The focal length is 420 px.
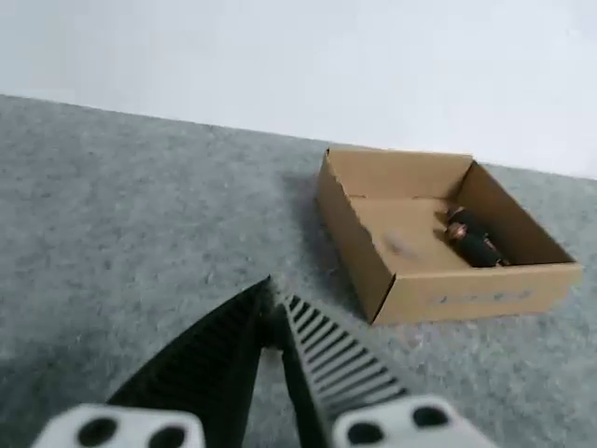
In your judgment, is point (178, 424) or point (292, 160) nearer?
point (178, 424)

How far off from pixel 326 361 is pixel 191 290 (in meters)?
0.208

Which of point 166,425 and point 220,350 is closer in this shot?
point 166,425

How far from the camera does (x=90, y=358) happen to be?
0.232 metres

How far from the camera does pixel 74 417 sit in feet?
0.244

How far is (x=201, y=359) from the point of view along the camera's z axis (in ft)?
0.299

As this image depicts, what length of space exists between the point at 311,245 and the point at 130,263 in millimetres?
136

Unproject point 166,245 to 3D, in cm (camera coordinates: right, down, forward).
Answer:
(-9.7, 1.6, 30.9)

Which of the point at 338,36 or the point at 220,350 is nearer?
the point at 220,350

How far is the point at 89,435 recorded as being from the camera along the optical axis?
0.236 ft

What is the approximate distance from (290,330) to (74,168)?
32.8 centimetres

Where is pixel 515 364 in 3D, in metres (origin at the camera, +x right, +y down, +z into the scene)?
(0.145, 0.094, 0.283)

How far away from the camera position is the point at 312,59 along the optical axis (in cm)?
42.9

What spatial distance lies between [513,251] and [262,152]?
0.831 feet

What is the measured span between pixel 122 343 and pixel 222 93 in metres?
0.288

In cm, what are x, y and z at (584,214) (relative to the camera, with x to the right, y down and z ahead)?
(31.3, -1.1, 46.1)

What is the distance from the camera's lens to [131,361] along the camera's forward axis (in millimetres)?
235

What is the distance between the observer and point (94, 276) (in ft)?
0.905

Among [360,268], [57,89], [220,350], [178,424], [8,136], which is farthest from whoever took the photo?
[57,89]

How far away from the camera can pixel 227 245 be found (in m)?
0.322

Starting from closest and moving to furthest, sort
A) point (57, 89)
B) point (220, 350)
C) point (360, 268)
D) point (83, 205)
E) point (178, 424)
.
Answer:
point (178, 424) → point (220, 350) → point (360, 268) → point (83, 205) → point (57, 89)

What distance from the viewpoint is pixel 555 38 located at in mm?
431

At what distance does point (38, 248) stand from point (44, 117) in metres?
0.190
